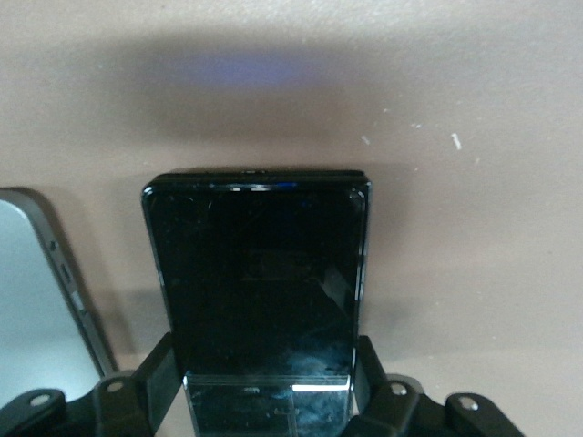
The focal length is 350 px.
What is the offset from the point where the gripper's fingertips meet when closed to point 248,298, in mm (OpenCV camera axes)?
(-5, -32, -39)

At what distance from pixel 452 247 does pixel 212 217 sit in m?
0.087

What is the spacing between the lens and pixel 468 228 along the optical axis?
126 mm

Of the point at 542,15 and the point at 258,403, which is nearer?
the point at 542,15

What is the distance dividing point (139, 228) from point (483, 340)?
146 millimetres

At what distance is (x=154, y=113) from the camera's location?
10.9 centimetres

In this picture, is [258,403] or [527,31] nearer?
[527,31]

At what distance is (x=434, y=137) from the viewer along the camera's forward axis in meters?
0.112

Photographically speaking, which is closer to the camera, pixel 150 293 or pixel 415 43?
pixel 415 43

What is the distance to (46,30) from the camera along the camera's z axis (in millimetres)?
100

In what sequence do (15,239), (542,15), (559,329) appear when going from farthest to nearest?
(559,329)
(15,239)
(542,15)

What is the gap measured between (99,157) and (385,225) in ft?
0.328

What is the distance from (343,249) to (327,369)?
53mm

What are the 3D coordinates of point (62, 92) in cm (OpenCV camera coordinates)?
(-7.1, -3.9, 10.7)

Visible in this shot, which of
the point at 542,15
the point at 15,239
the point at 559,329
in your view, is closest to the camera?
the point at 542,15

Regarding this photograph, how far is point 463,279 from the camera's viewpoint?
136mm

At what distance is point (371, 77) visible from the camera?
0.105 meters

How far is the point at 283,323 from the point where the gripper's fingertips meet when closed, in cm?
4.1

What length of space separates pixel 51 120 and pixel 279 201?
7.7 cm

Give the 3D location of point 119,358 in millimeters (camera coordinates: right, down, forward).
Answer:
(-77, 61, 155)

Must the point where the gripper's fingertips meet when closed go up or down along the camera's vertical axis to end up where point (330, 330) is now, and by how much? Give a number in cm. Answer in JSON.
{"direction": "up", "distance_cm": 1.9}

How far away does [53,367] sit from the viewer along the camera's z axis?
0.148m

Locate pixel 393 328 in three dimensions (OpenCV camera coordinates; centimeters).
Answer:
(4.2, 4.5, 14.6)

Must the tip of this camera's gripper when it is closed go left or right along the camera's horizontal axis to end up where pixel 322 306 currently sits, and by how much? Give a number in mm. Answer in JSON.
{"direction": "right", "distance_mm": 21}

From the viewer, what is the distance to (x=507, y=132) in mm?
111

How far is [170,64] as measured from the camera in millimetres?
103

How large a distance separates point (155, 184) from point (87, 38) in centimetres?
4.5
